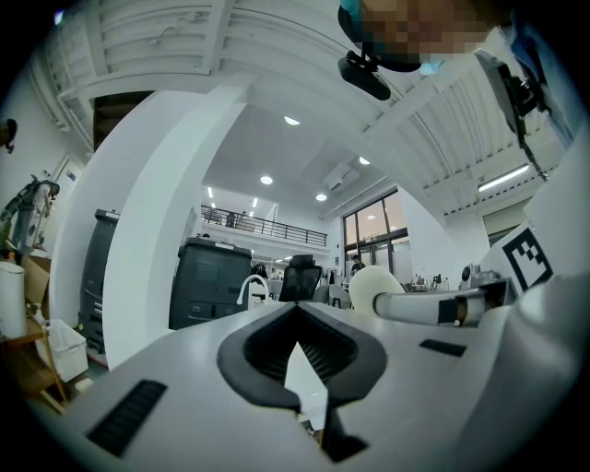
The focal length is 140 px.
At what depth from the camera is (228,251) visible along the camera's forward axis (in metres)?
0.924

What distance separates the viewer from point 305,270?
158.1 centimetres

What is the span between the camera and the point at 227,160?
4.633 m

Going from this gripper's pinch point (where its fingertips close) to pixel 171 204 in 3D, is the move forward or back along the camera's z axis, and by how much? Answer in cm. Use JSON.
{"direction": "forward", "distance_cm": 30.8}

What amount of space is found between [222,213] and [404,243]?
7226 mm

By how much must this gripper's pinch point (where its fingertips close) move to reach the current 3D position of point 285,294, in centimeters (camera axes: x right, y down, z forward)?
(-12.5, 62.3, 141.6)

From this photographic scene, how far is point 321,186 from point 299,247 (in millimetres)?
2950

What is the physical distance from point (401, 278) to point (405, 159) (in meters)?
4.002

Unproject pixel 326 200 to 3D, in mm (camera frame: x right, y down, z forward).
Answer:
(1504, -1707, 6495)

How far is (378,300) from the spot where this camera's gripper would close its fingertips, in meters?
0.075

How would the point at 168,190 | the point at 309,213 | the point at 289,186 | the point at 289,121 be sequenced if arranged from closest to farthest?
the point at 168,190 < the point at 289,121 < the point at 289,186 < the point at 309,213

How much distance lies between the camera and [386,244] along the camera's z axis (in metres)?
4.742

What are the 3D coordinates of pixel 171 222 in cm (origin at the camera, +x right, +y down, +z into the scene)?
(-49.8, -5.4, 45.2)

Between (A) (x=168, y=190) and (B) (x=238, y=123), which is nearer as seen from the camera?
(A) (x=168, y=190)

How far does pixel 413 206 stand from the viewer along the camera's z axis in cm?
367.2

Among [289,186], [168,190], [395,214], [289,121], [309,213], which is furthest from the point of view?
[309,213]

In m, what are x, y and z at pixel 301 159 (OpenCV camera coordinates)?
(0.228, -2.754, 4.601)

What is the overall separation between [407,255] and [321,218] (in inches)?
175.72

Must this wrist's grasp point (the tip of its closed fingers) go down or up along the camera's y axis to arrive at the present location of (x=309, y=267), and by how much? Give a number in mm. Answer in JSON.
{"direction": "down", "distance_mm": 316}

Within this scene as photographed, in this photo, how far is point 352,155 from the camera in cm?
423.5

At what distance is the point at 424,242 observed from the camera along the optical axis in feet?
10.604

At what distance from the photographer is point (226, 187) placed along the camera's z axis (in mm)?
5921

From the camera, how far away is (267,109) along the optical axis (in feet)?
3.537

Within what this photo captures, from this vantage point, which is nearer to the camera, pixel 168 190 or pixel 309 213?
pixel 168 190

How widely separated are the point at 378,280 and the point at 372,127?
1.928m

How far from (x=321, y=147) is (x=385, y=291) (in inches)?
198.87

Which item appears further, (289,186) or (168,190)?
(289,186)
